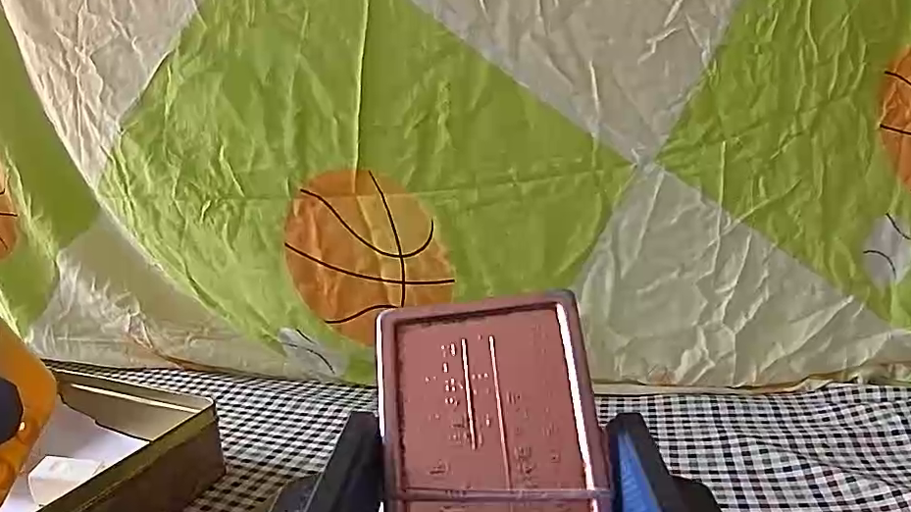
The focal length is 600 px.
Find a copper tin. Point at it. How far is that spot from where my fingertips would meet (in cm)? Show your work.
Where the fingertips would meet: pixel (497, 437), depth: about 12.9 cm
Copper tin: pixel (499, 480), depth: about 10.6 cm
Forward = object depth - fingertip depth = 10.6 - 12.9 = -2.3 cm
Right of the fingertips: about 0.0 cm
Down from the fingertips: about 0.2 cm
Distance = sqrt(forward^2 + right^2 + down^2) = sqrt((-2.3)^2 + 0.0^2 + 0.2^2) = 2.3 cm
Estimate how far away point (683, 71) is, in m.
0.476
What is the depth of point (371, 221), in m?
0.507
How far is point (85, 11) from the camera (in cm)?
49.1
